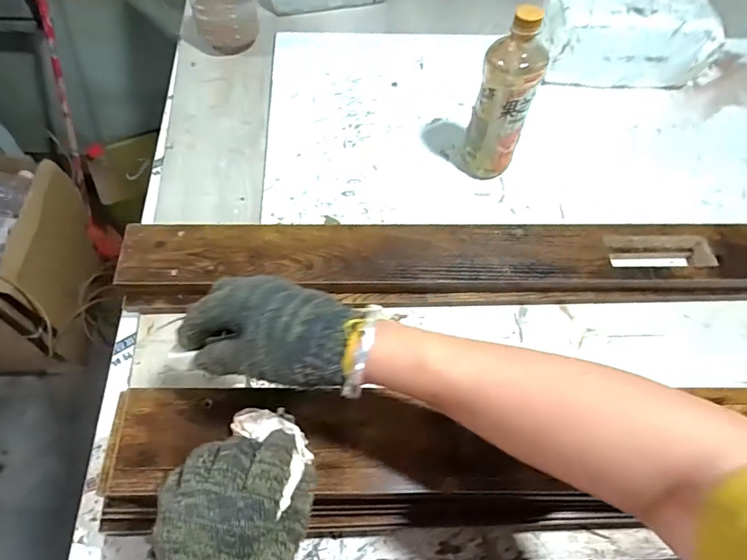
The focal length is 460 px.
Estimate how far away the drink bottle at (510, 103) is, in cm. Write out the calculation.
Opposite edges: (536, 5), (475, 178)
True size ≈ 23.2 cm
Size in the image = √((536 − 475)² + (178 − 5)²) = 183 px
Depth = focal length × true size ÷ size in the image = 460 × 23.2 ÷ 183 = 58.3 cm
